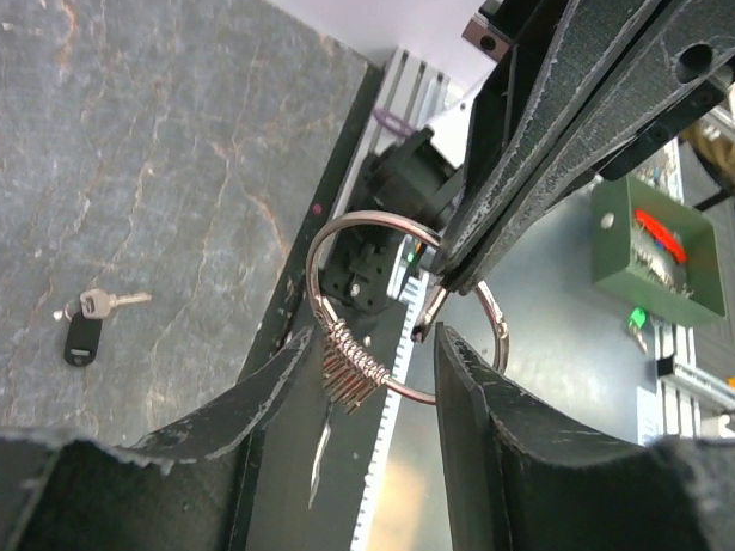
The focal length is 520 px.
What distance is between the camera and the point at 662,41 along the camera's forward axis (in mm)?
119

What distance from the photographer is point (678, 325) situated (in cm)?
76.7

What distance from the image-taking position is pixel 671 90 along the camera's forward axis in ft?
0.40

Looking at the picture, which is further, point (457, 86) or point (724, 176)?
point (724, 176)

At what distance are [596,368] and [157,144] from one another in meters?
0.58

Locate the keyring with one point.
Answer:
(329, 232)

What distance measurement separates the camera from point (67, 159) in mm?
463

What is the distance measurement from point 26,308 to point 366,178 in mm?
293

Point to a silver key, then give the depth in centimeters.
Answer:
(108, 302), 43.0 centimeters

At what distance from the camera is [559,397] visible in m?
0.61

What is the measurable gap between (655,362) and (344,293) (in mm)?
481

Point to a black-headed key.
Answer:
(83,340)

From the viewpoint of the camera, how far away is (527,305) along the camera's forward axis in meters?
0.65

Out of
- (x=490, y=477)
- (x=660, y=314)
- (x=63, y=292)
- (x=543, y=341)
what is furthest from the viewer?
(x=660, y=314)

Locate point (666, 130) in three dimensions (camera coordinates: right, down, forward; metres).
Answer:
(0.096, -0.047, 0.161)

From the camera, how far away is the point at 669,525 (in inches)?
1.33

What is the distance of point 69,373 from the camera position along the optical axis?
0.40 metres

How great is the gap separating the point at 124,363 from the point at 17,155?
20.3 centimetres

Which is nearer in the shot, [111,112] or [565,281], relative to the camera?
[111,112]

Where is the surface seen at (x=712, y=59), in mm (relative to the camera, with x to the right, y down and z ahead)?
(82, -52, 119)
